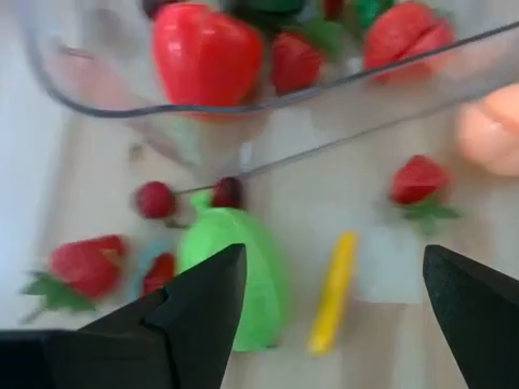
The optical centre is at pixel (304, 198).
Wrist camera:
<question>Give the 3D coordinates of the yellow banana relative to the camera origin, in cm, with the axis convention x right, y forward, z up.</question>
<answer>2.0, 18.8, -4.0</answer>
